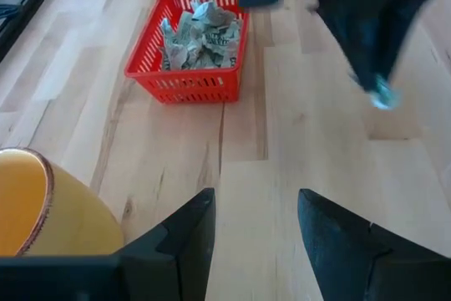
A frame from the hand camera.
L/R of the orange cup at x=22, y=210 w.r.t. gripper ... Left
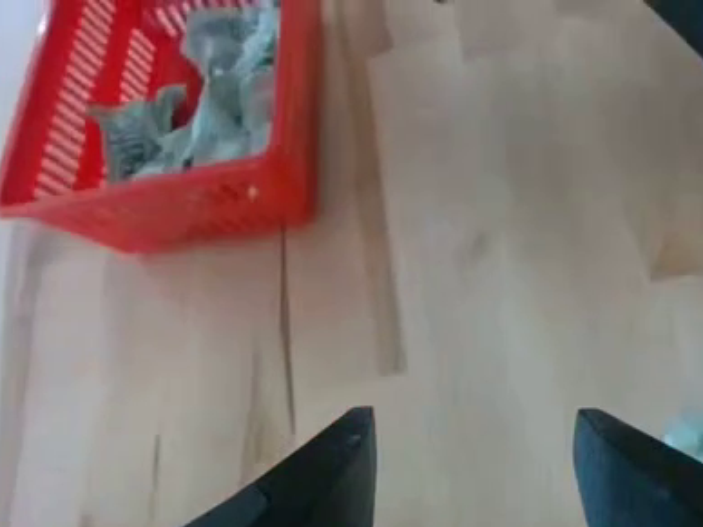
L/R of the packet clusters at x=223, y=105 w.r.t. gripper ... Left
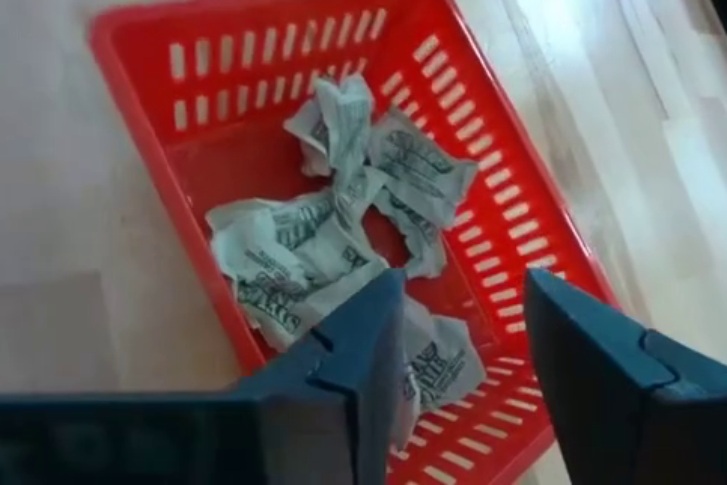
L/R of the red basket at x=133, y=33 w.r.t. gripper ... Left
